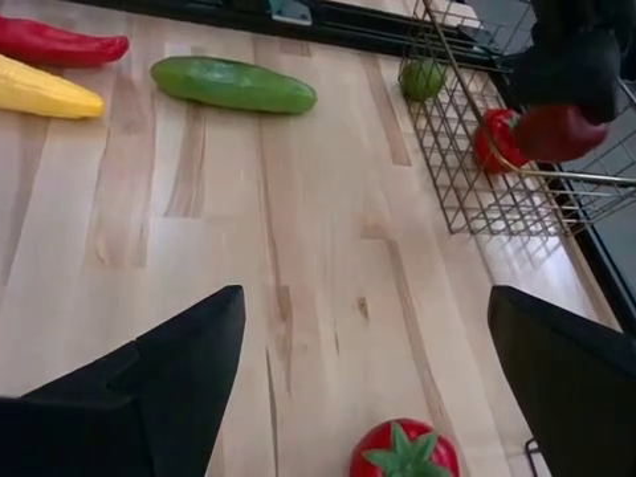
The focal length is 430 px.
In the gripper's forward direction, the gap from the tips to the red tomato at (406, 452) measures 3.7 inches.
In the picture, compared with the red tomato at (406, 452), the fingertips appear higher.
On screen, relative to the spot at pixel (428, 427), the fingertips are higher.
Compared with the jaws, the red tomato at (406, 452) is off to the right.
